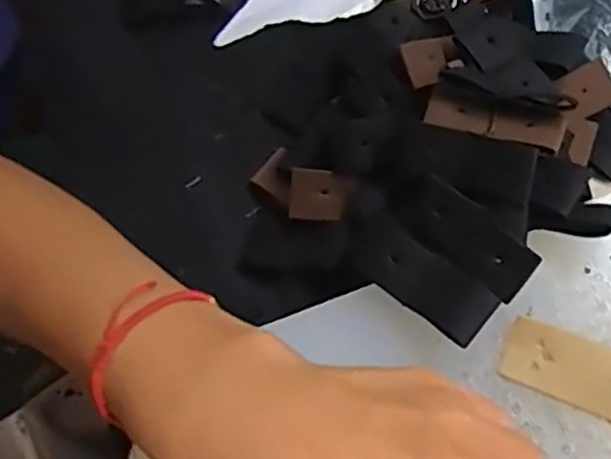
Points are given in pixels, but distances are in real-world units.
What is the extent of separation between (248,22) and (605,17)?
21.0 centimetres

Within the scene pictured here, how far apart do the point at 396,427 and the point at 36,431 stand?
0.33 m

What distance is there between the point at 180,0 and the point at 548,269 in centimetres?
26.9

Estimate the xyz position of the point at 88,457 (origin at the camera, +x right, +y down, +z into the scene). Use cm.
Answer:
(-11.9, 12.6, 45.1)

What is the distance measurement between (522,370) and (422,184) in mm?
89

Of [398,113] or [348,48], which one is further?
[348,48]

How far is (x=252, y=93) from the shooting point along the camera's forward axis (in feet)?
1.35

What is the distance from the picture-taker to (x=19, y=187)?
30.6cm

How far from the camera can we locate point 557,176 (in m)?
0.30

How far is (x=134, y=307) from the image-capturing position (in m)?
0.25

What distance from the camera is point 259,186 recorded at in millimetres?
392

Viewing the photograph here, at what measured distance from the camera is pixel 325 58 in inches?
15.60

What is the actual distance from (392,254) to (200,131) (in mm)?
159

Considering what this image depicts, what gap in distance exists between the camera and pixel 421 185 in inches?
12.44

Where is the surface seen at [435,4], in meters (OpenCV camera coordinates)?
(0.075, -0.131, 0.398)

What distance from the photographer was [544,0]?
388 mm

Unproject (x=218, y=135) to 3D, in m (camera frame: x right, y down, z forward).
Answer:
(-0.048, -0.054, 0.409)

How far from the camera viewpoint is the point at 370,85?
0.36m

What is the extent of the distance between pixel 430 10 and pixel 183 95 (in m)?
0.16
